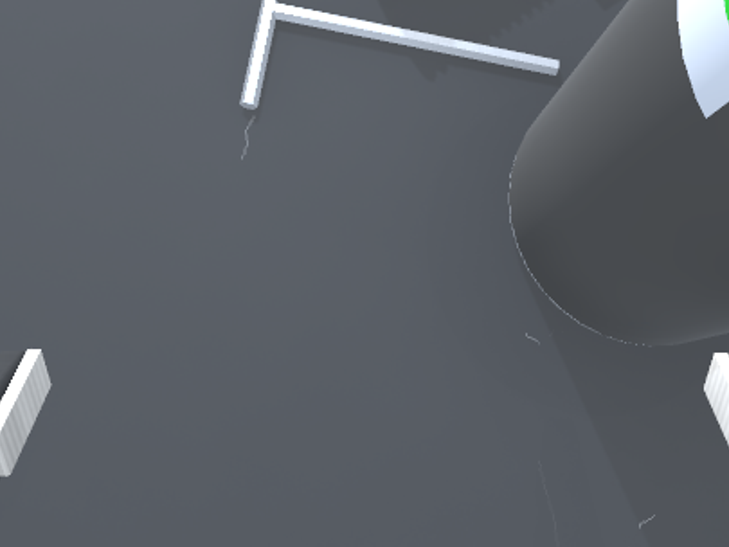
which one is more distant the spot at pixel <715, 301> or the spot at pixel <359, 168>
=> Between the spot at pixel <715, 301> and the spot at pixel <359, 168>, the one lying at greater depth is the spot at pixel <359, 168>.
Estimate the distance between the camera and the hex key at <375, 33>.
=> Relative to the camera, the hex key at <375, 33> sits at a depth of 0.203 metres.
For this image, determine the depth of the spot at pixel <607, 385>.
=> The estimated depth of the spot at pixel <607, 385> from the camera is 0.196 metres.
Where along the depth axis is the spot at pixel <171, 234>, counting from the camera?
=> The image puts the spot at pixel <171, 234> at a depth of 0.193 metres.
